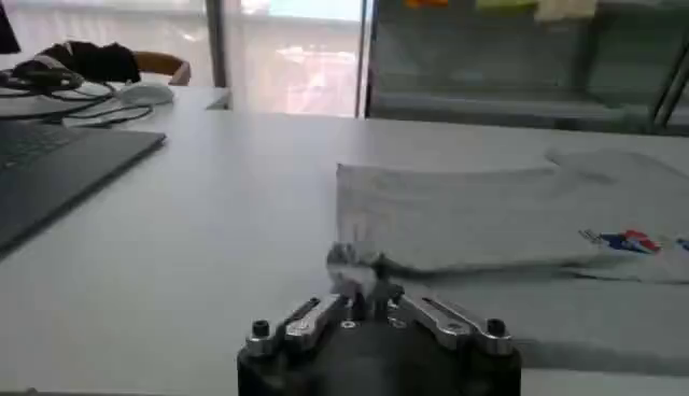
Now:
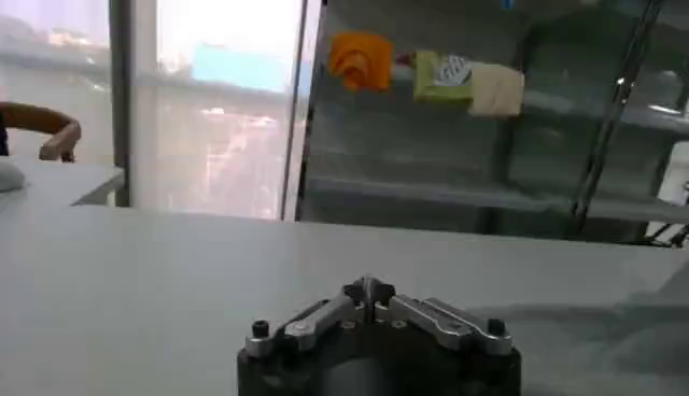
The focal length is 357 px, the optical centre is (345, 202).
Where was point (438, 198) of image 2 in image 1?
[500, 110]
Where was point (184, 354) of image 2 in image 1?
[283, 172]
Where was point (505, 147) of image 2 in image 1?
[585, 57]
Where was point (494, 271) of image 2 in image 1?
[513, 148]
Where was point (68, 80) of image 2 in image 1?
[175, 26]
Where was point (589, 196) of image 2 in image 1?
[672, 104]
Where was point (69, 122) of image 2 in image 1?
[181, 63]
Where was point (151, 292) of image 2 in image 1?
[261, 149]
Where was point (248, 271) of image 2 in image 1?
[319, 141]
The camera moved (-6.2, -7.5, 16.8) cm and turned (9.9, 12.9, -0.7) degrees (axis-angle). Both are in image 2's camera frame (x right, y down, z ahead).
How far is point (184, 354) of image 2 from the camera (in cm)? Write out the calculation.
Same point in image 1: (283, 172)
Lens distortion: small
Without the rotation = (283, 172) rotated by (-9.9, -12.9, 0.7) degrees = (195, 233)
Shift in y = 233 − 354 = -121 px
Pixels from centre = 233 − 202 = 31 px
Depth = (focal length × move down − pixels from centre × move ahead) / shift = (357 × (-7.5) − 31 × 16.8) / (-121) = (-2677.5 − 520.8) / (-121) = -3198.3 / (-121) = 26.4 cm
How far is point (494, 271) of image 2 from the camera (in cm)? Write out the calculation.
Same point in image 1: (513, 148)
Lens distortion: small
Without the rotation = (513, 148) rotated by (-9.9, -12.9, 0.7) degrees = (422, 213)
Shift in x = 422 − 494 = -72 px
Pixels from centre = 422 − 345 = 77 px
Depth = (focal length × move right − pixels from centre × move ahead) / shift = (357 × (-6.2) − 77 × 16.8) / (-72) = (-2213.4 − 1293.6) / (-72) = -3507 / (-72) = 48.7 cm
